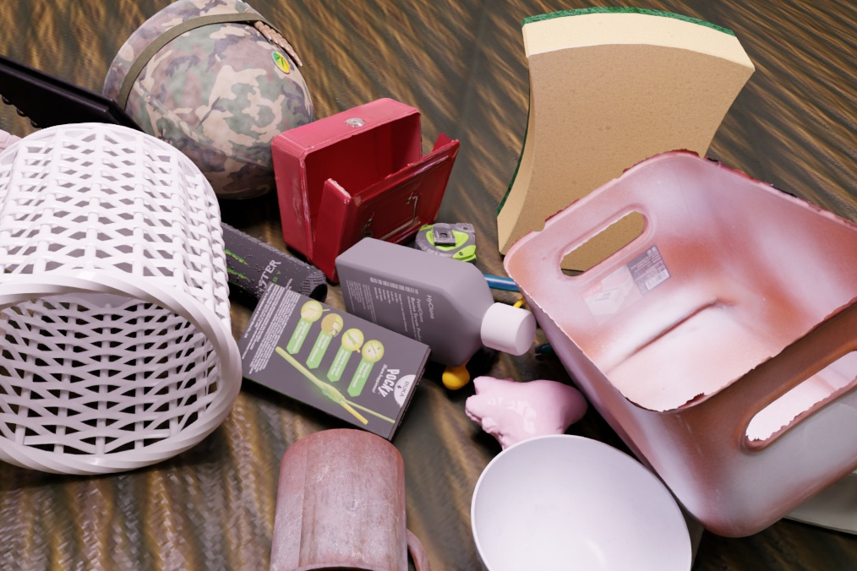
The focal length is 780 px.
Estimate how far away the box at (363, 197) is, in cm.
76.8
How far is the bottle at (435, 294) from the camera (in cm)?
64.7
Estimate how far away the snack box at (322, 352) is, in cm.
63.4
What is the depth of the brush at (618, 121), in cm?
75.5
